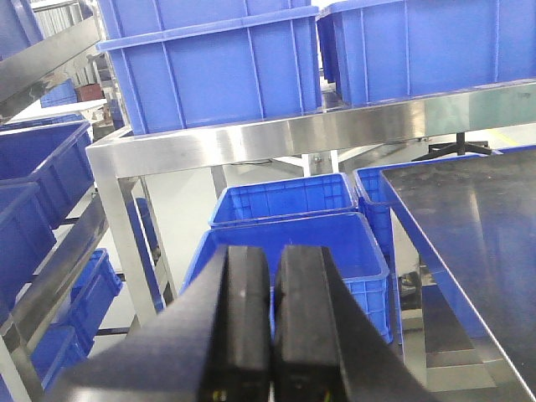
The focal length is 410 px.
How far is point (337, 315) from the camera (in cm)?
8.5
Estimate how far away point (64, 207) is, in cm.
111.3
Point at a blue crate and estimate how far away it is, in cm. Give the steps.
Location: (248, 67)
Edge pixels: (121, 91), (316, 58)
Span in pixels = sqrt((316 - 121)^2 + (91 - 58)^2) = 198 px
Real span ≈ 31.8 cm
Distance from the camera = focal length * real span / span in pixels = 410 * 31.8 / 198 = 65.8 cm
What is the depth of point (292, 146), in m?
0.640
